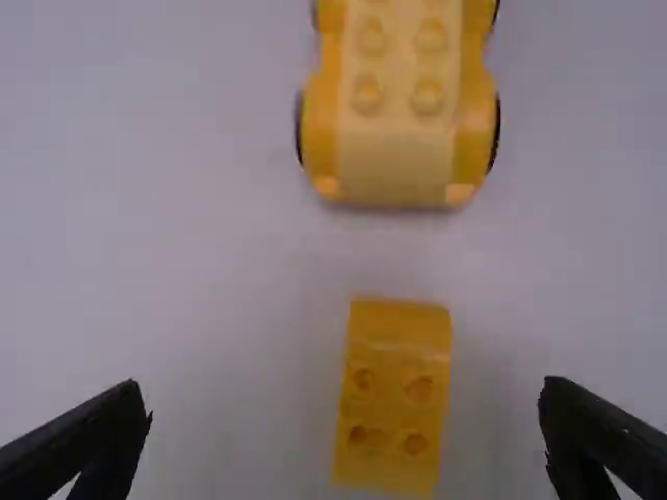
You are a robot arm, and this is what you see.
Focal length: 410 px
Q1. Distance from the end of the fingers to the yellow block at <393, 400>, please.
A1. Distance is 1.1 in.

